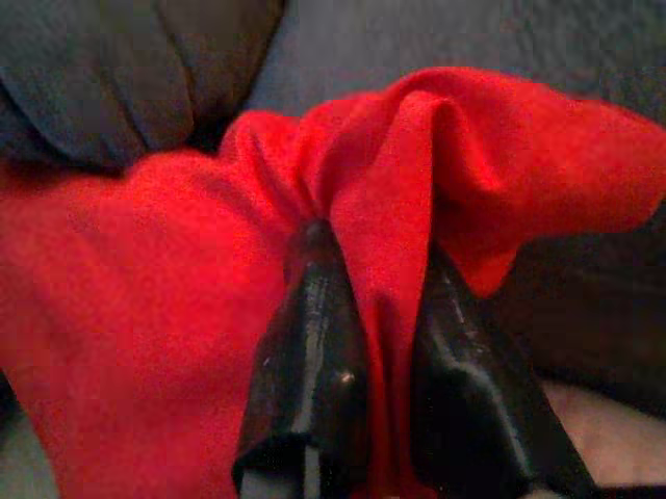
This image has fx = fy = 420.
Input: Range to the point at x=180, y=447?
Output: Looks like 9.3 cm.
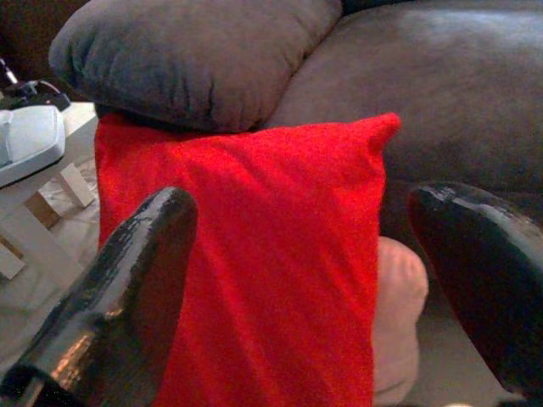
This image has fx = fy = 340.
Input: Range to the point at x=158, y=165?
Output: Looks like 31.3 cm.
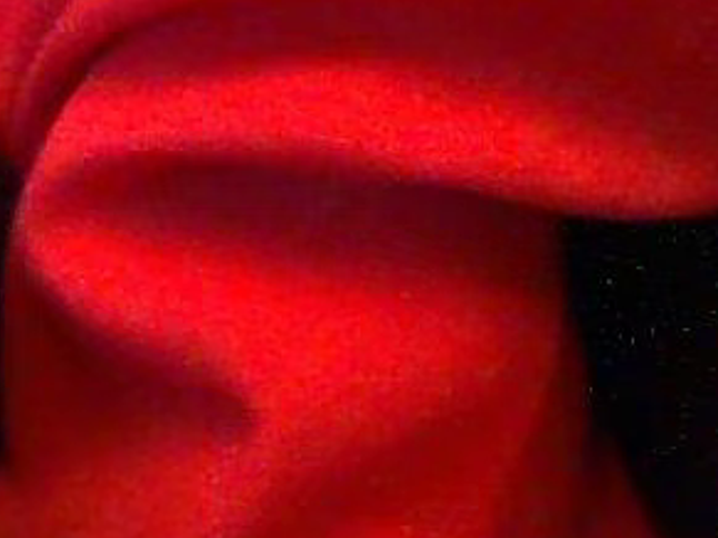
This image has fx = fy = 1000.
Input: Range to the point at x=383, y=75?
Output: Looks like 6.8 cm.
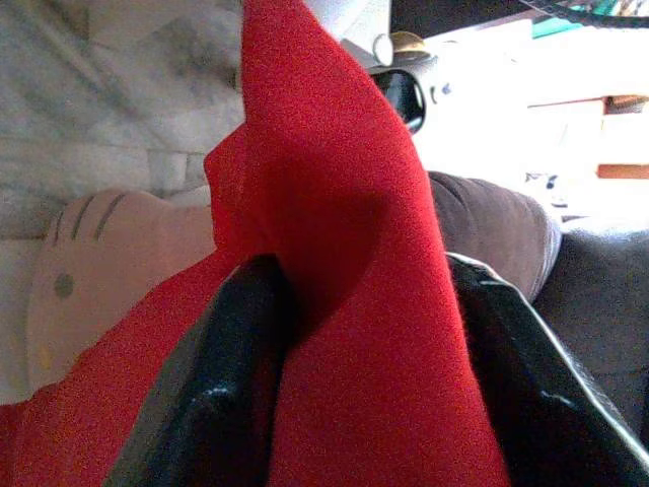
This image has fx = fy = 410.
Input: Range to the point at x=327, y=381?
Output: Looks like 6.5 cm.
